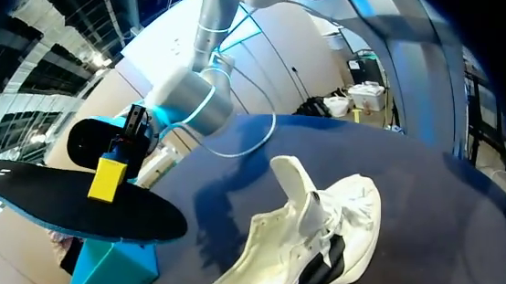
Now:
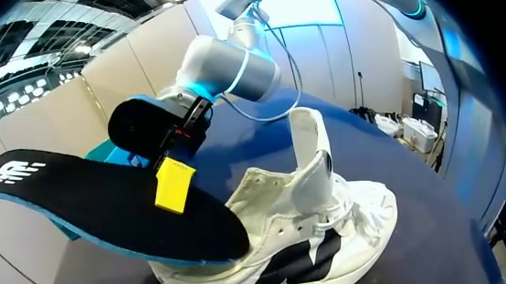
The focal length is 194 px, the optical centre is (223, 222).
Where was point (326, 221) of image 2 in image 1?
[327, 232]
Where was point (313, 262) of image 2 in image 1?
[330, 265]
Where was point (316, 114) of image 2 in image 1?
[294, 160]
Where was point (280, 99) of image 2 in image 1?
[239, 127]
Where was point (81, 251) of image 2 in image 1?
out of view
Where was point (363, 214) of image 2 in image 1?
[352, 211]
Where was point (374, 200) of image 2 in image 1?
[356, 194]
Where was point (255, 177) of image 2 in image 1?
[260, 222]
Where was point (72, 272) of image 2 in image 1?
out of view
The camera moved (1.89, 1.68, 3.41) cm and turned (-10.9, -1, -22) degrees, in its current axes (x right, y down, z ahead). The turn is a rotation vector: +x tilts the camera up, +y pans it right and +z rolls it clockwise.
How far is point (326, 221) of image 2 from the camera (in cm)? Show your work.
Match in image 1: (327, 232)
Lens distortion: too large to triangulate
Estimated depth ~ 13.8 cm
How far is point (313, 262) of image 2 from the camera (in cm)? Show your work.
Match in image 1: (330, 265)
Lens distortion: too large to triangulate
Estimated depth ~ 15.3 cm
